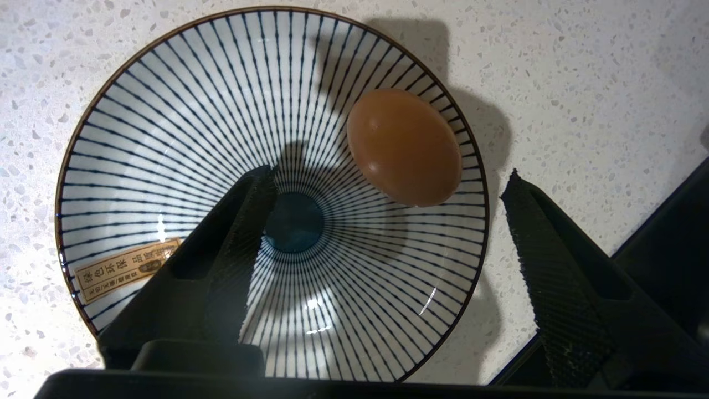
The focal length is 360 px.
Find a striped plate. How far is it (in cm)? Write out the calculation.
Position in the image: (166, 138)
Endpoints: (70, 142), (487, 237)
Size in pixels = sqrt((487 - 70)**2 + (237 - 142)**2) = 428 px
Physical size ~ 18.2 cm
Distance = focal length * physical size / size in pixels = 360 * 18.2 / 428 = 15.3 cm
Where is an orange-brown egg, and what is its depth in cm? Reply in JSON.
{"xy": [404, 147], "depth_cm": 14.9}
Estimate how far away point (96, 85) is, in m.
0.161
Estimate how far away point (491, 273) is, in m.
0.211
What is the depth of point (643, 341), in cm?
6.8
